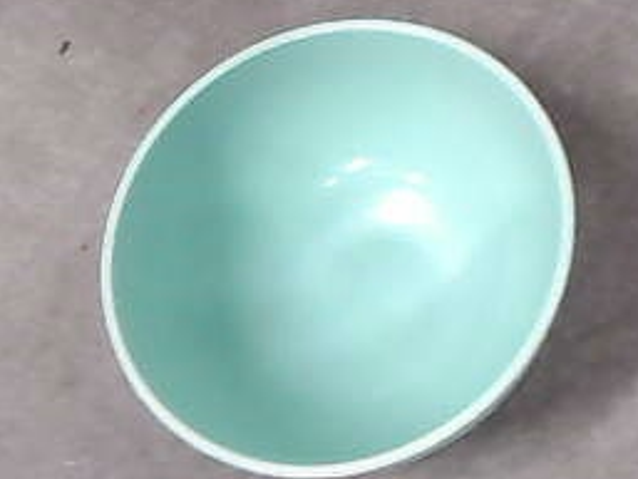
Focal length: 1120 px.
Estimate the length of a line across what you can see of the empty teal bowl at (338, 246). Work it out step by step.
True size: about 12.3 cm
Edges: (103, 249), (572, 249)
Size in pixels = 572 - 103 = 469 px
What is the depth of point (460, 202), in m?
0.32
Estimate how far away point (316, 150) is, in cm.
32.7
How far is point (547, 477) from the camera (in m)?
0.29
